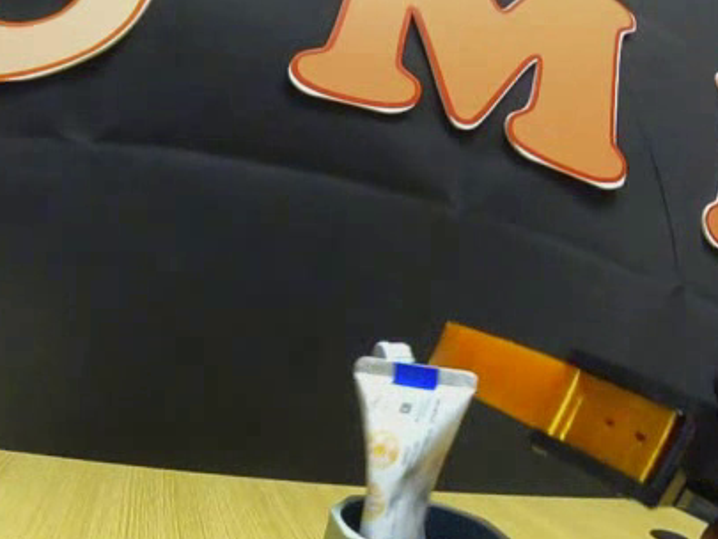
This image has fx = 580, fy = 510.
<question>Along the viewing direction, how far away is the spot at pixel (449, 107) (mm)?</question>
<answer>542 millimetres</answer>
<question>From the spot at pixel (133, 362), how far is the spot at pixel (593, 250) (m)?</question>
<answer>0.50 metres</answer>
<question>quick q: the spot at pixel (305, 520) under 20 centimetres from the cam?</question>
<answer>no</answer>
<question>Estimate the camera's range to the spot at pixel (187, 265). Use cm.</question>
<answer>49 centimetres</answer>
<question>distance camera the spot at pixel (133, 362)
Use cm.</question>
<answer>48 centimetres</answer>
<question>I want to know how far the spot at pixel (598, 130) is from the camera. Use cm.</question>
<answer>59 centimetres</answer>
